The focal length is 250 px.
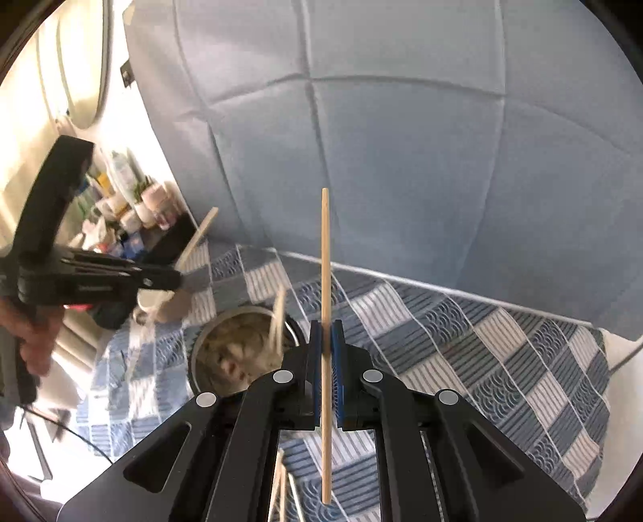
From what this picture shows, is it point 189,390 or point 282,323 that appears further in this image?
point 189,390

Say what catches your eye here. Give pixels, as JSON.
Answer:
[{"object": "tan chopstick", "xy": [326, 281]}]

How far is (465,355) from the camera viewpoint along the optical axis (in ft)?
0.994

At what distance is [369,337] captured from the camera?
352 mm

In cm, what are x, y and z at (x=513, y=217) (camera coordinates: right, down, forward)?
(23.5, -6.1, 22.9)

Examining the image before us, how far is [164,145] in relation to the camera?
394 mm

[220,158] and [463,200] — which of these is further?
[220,158]

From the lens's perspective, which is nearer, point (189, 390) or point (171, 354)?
point (189, 390)

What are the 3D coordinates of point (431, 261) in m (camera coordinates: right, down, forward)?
(0.166, -0.009, 0.348)

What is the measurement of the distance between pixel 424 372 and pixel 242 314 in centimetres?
25.4

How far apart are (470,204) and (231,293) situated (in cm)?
41.4

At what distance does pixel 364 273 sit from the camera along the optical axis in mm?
429

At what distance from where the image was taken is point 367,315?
0.376 metres

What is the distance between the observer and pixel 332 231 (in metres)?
0.391

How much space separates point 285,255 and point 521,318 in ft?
1.511

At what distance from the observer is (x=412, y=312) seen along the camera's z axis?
366 mm

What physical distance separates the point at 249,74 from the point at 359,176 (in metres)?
0.201

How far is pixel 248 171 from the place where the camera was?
1.198ft
